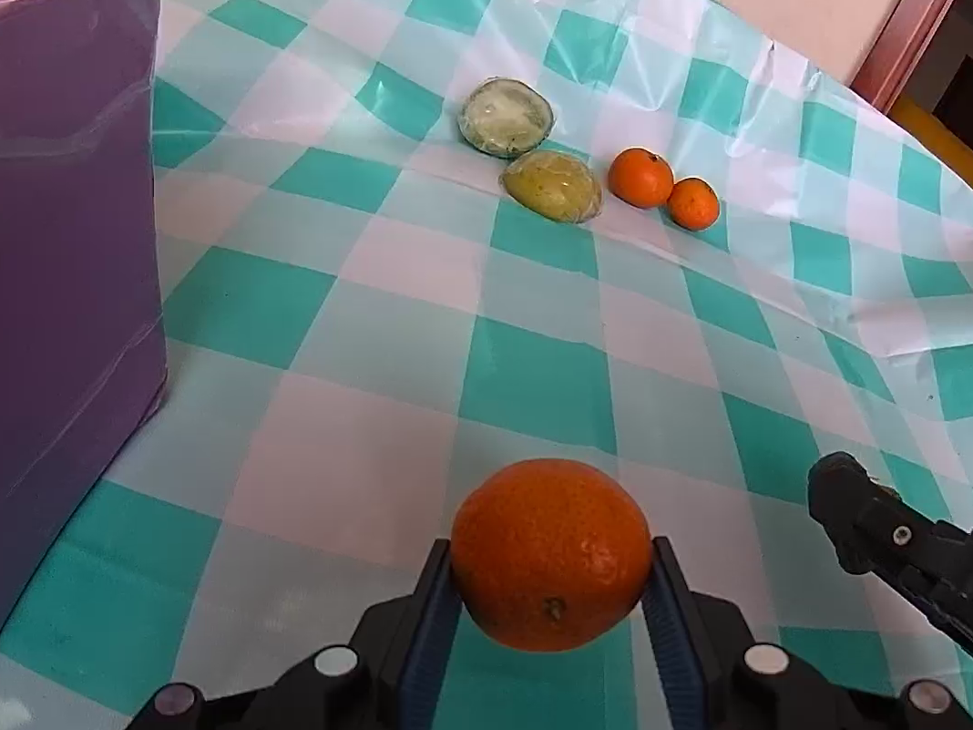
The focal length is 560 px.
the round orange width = 4.1 cm.
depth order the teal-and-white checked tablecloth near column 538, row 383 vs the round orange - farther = The teal-and-white checked tablecloth.
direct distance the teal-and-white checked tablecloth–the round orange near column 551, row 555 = 10.9 cm.
